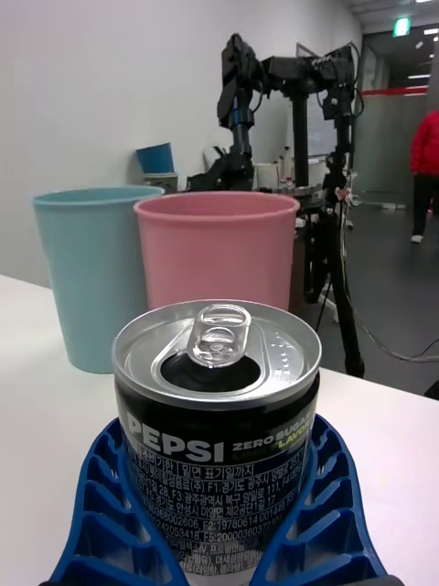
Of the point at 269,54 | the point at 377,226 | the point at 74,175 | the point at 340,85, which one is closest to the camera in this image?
the point at 340,85

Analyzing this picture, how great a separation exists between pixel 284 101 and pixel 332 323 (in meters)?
2.446

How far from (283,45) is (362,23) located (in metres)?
3.085

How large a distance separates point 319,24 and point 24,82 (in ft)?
12.766

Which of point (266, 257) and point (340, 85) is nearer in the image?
point (266, 257)

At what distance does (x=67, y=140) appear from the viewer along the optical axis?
63.92 inches

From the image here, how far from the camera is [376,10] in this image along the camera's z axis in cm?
502.2

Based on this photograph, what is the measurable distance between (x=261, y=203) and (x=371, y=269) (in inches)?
125.68

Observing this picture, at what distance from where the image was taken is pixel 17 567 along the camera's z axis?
0.253m

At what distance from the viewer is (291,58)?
67.1 centimetres

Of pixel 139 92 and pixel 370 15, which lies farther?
pixel 370 15

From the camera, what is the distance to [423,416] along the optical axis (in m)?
0.386

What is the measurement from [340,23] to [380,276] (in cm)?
368.3

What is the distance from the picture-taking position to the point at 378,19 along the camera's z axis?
526.4cm

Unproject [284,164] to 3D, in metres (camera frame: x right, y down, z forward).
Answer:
(0.554, -1.055, 2.878)

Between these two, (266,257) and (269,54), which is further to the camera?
(269,54)

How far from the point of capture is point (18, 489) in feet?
1.019

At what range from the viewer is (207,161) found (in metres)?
2.604

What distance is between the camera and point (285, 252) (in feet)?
1.091

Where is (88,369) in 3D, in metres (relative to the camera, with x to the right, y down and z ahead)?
(-0.168, 0.097, 0.472)

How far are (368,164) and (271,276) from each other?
249.24 inches

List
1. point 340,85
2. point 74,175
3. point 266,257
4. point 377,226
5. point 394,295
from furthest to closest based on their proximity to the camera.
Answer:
point 377,226 → point 394,295 → point 74,175 → point 340,85 → point 266,257

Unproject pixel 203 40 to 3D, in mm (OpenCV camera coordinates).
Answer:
(-81, -1664, 2314)
